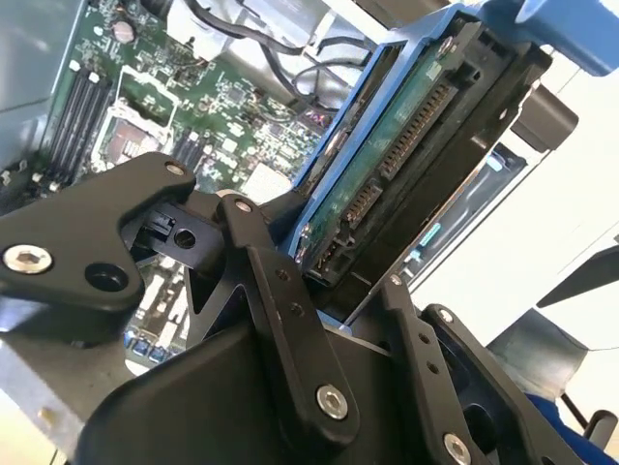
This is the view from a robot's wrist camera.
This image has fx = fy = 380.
[request] How far into the scene is the spot at (201, 156), counting from the camera? A rough figure will do.
[reply] 18 inches.
[request] How far into the scene is the spot at (366, 221), counting from the camera? A rough figure will do.
[reply] 5 inches.
[request] How far into the scene is the spot at (494, 168), counting from the camera? A rough figure will do.
[reply] 12 inches.
[request] How far into the scene is the spot at (158, 100), counting from the camera? A rough figure will do.
[reply] 17 inches.
